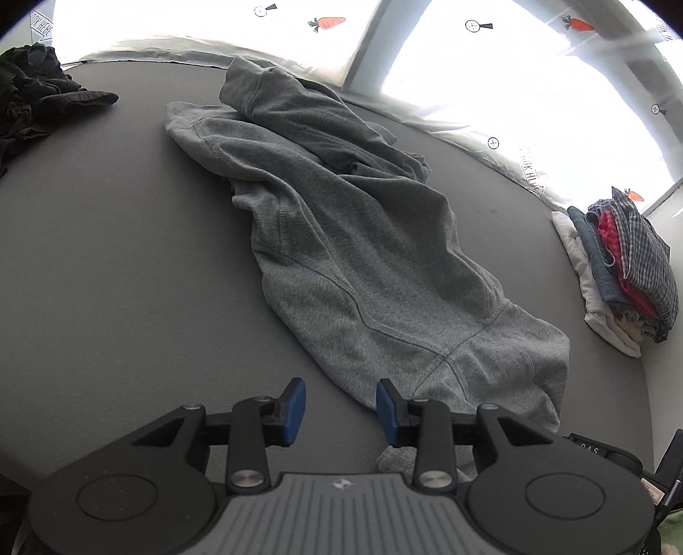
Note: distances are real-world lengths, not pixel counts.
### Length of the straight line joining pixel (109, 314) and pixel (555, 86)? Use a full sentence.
Taking depth into account, pixel (109, 314) and pixel (555, 86) are 798 mm apart.

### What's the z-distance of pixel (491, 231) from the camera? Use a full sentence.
Pixel (491, 231) sits 472 mm from the camera.

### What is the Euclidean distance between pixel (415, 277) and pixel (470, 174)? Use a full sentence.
distance from pixel (415, 277) to pixel (470, 174) is roughly 365 mm

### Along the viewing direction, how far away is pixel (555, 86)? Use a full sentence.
Pixel (555, 86) appears at a camera distance of 407 mm.

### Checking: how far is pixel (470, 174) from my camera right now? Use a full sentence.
The image puts pixel (470, 174) at a depth of 545 mm.

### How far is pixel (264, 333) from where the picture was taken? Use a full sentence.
Seen from the camera, pixel (264, 333) lies at a depth of 264 mm.

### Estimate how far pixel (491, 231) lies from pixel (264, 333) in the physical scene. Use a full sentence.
Pixel (491, 231) lies at a distance from pixel (264, 333) of about 405 mm.

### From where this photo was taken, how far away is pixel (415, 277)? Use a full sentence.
The distance between the camera and pixel (415, 277) comes out to 323 mm.

